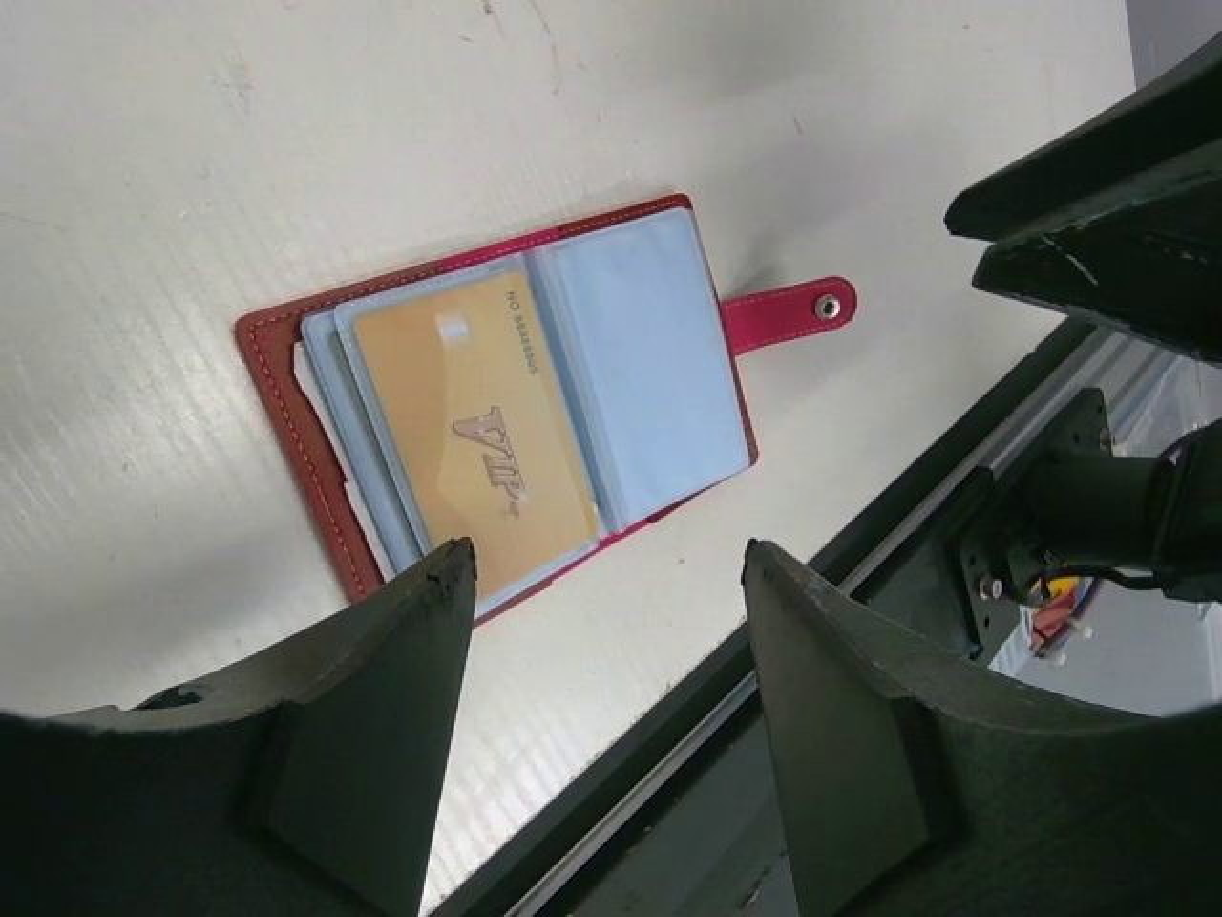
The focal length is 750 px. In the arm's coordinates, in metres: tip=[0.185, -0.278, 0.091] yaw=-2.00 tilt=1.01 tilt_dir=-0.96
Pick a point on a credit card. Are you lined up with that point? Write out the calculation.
Credit card: at (461, 367)
Where the gripper would land if it went straight down: (446, 519)
Offset right in the picture ≈ 0.005 m
Offset up in the picture ≈ 0.041 m
Picture right, in the arm's axes = (cos(yaw), sin(yaw)) = (cos(-2.00), sin(-2.00)) = (-0.416, -0.909)
Picture up, in the arm's axes = (-sin(yaw), cos(yaw)) = (0.909, -0.416)
Move = offset right × picture right + offset up × picture up = 0.005 × (-0.416, -0.909) + 0.041 × (0.909, -0.416) = (0.035, -0.022) m
Target = tip + move = (0.185, -0.278) + (0.035, -0.022) = (0.220, -0.300) m
Length of the move = √(0.035² + (-0.022)²) = 0.041 m
Lined up (within 0.02 m)? 0.041 ≥ 0.02, so no
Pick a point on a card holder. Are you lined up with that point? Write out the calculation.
Card holder: at (642, 339)
Where the gripper would land if it went straight down: (446, 519)
Offset right in the picture ≈ 0.070 m
Offset up in the picture ≈ 0.053 m
Picture right, in the arm's axes = (cos(yaw), sin(yaw)) = (cos(-2.00), sin(-2.00)) = (-0.416, -0.909)
Picture up, in the arm's axes = (-sin(yaw), cos(yaw)) = (0.909, -0.416)
Move = offset right × picture right + offset up × picture up = 0.070 × (-0.416, -0.909) + 0.053 × (0.909, -0.416) = (0.019, -0.086) m
Target = tip + move = (0.185, -0.278) + (0.019, -0.086) = (0.204, -0.364) m
Length of the move = √(0.019² + (-0.086)²) = 0.088 m
Lined up (within 0.02 m)? 0.088 ≥ 0.02, so no
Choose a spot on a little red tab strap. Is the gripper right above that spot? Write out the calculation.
Little red tab strap: at (816, 306)
Where the gripper would land if it went straight down: (446, 519)
Offset right in the picture ≈ 0.150 m
Offset up in the picture ≈ 0.070 m
Picture right, in the arm's axes = (cos(yaw), sin(yaw)) = (cos(-2.00), sin(-2.00)) = (-0.416, -0.909)
Picture up, in the arm's axes = (-sin(yaw), cos(yaw)) = (0.909, -0.416)
Move = offset right × picture right + offset up × picture up = 0.150 × (-0.416, -0.909) + 0.070 × (0.909, -0.416) = (0.001, -0.165) m
Target = tip + move = (0.185, -0.278) + (0.001, -0.165) = (0.186, -0.443) m
Length of the move = √(0.001² + (-0.165)²) = 0.165 m
Lined up (within 0.02 m)? 0.165 ≥ 0.02, so no
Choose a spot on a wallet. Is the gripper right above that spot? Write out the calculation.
Wallet: at (527, 392)
Where the gripper would land if it went straight down: (446, 519)
Offset right in the picture ≈ 0.026 m
Offset up in the picture ≈ 0.034 m
Picture right, in the arm's axes = (cos(yaw), sin(yaw)) = (cos(-2.00), sin(-2.00)) = (-0.416, -0.909)
Picture up, in the arm's axes = (-sin(yaw), cos(yaw)) = (0.909, -0.416)
Move = offset right × picture right + offset up × picture up = 0.026 × (-0.416, -0.909) + 0.034 × (0.909, -0.416) = (0.020, -0.038) m
Target = tip + move = (0.185, -0.278) + (0.020, -0.038) = (0.205, -0.316) m
Length of the move = √(0.020² + (-0.038)²) = 0.043 m
Lined up (within 0.02 m)? 0.043 ≥ 0.02, so no
